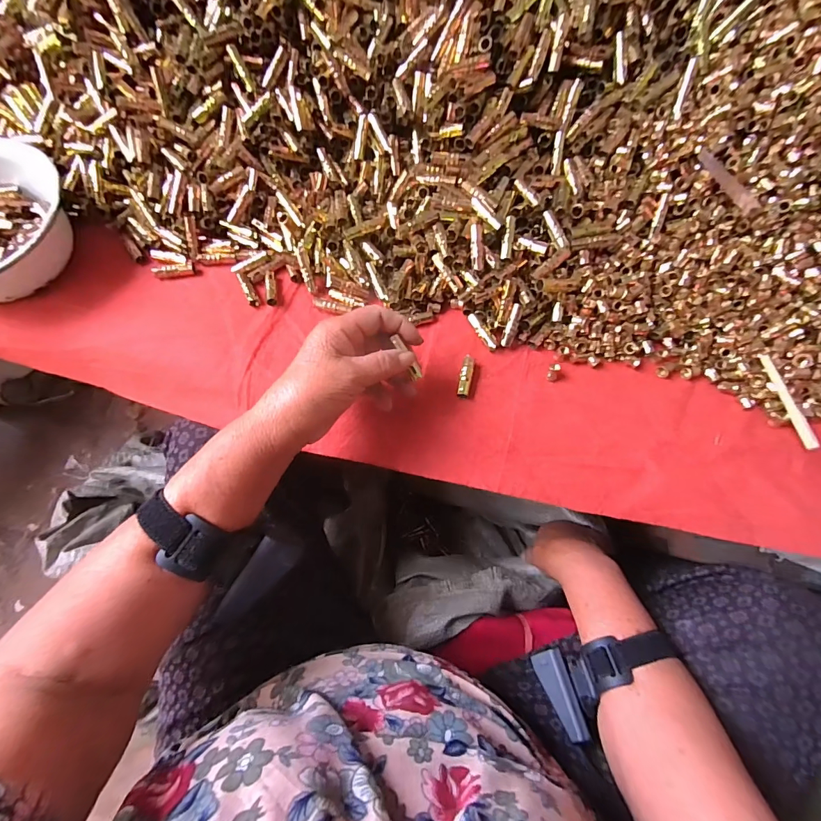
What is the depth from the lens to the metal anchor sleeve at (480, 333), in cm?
39.3
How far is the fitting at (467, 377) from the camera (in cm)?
36.9
